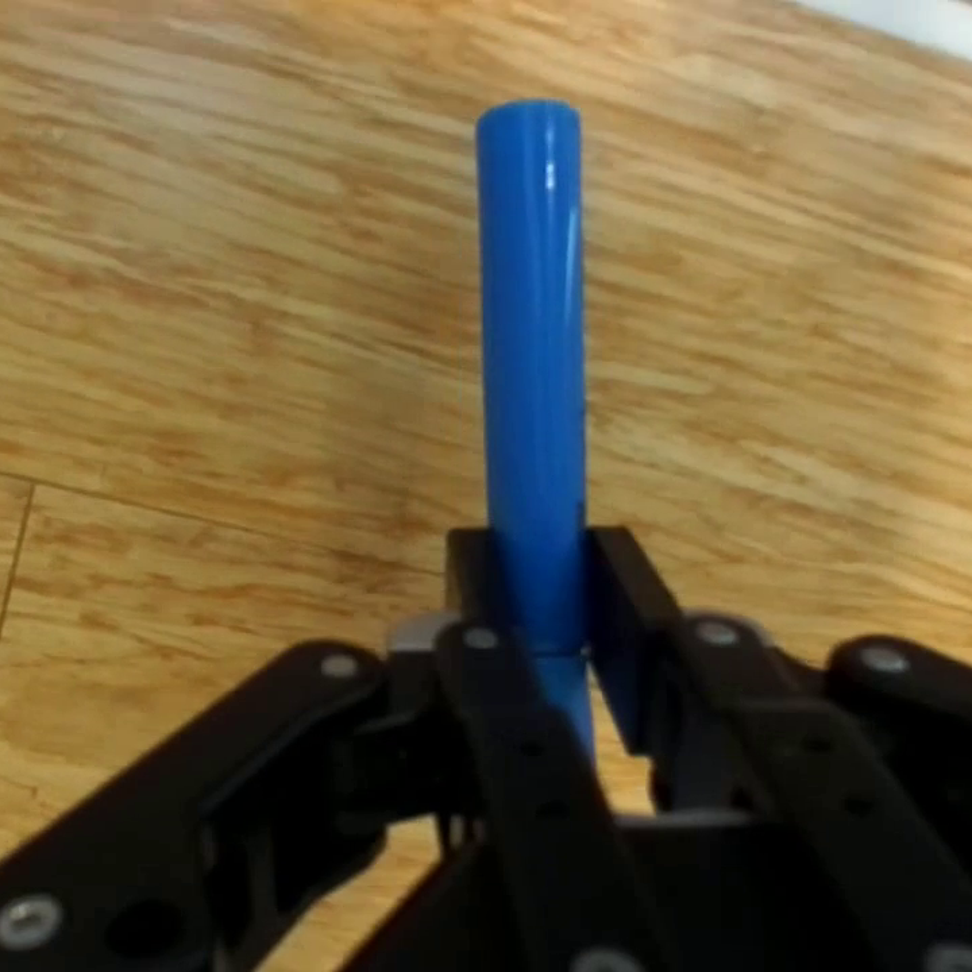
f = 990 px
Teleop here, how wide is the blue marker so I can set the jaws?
About 1.6 cm
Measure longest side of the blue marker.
About 9.1 cm
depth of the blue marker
About 15.8 cm
